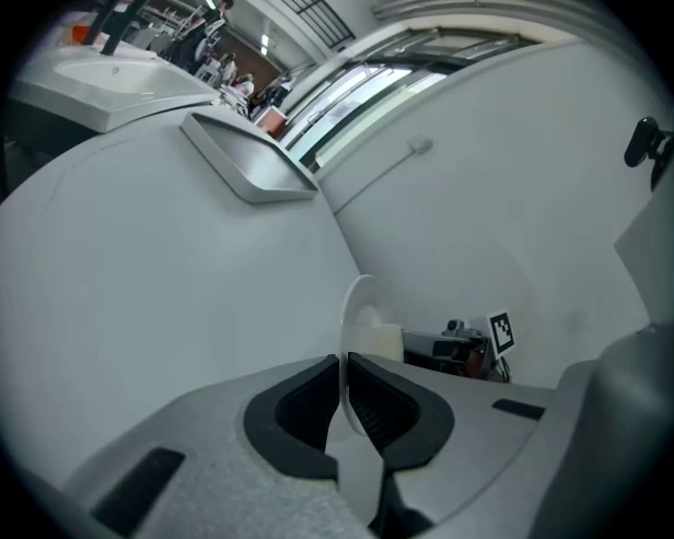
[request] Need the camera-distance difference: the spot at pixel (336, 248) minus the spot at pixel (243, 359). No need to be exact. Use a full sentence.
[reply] Measured from the camera, the spot at pixel (336, 248) sits behind the spot at pixel (243, 359) by 33 centimetres.
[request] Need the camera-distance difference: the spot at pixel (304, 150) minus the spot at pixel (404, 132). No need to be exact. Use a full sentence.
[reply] Measured from the camera, the spot at pixel (304, 150) sits behind the spot at pixel (404, 132) by 114 centimetres.
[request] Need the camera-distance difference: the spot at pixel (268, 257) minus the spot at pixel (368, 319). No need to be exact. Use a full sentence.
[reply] Measured from the camera, the spot at pixel (268, 257) sits behind the spot at pixel (368, 319) by 8 centimetres.
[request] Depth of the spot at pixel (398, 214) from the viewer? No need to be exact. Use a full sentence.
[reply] The distance from the camera to the spot at pixel (398, 214) comes out to 63 centimetres.
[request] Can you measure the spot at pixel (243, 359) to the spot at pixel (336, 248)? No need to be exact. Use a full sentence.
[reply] The spot at pixel (243, 359) and the spot at pixel (336, 248) sit about 37 centimetres from each other.
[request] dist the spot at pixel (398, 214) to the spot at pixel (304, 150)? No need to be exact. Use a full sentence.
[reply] In the real scene, the spot at pixel (398, 214) and the spot at pixel (304, 150) are separated by 186 centimetres, point to point.
